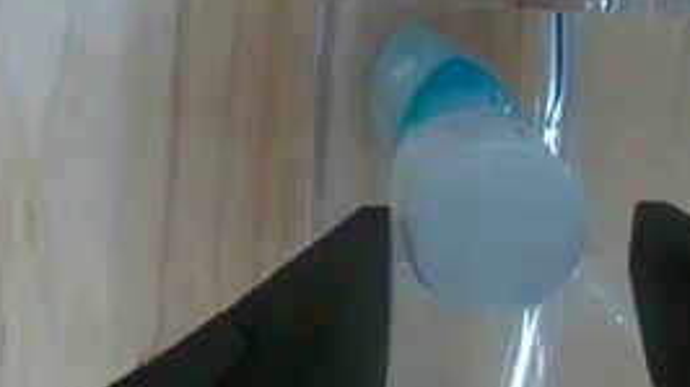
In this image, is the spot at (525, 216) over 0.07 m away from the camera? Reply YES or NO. YES
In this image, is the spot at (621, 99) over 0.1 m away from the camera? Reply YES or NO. YES
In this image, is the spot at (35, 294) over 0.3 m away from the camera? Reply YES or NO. NO
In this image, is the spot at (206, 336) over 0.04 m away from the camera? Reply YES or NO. YES
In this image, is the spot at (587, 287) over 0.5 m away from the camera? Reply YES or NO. NO
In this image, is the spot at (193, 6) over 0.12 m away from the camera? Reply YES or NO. YES
